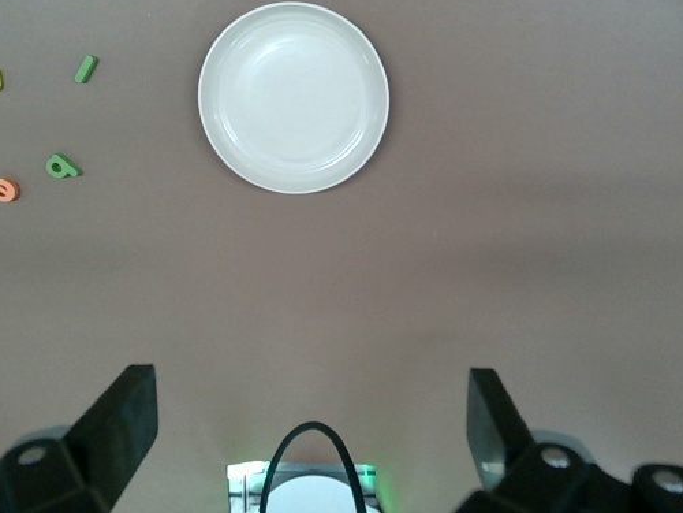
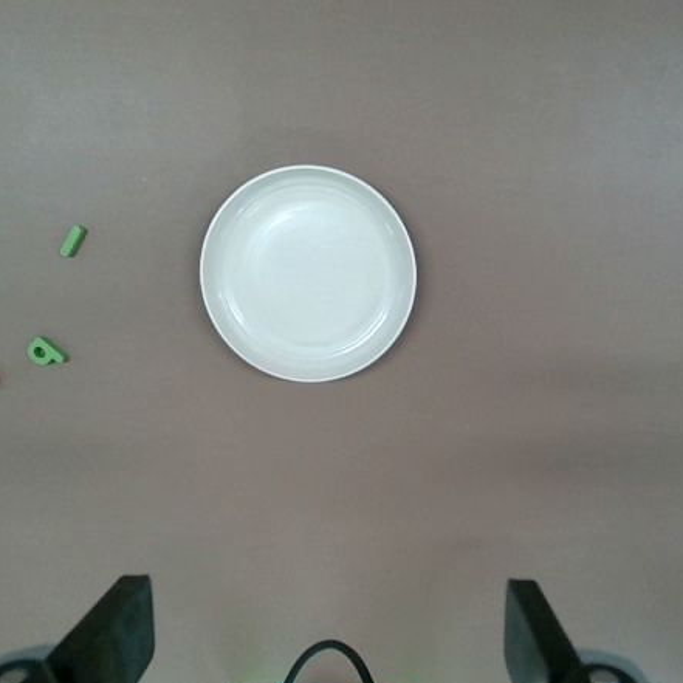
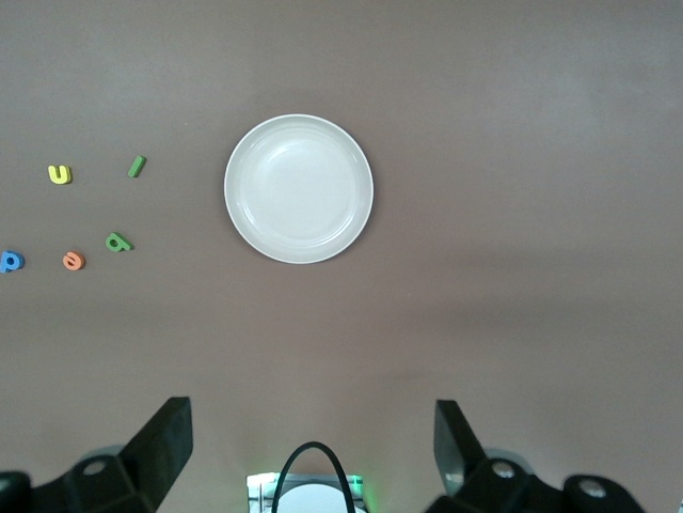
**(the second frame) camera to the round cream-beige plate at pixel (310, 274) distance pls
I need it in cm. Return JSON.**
{"answer_cm": 57.3}

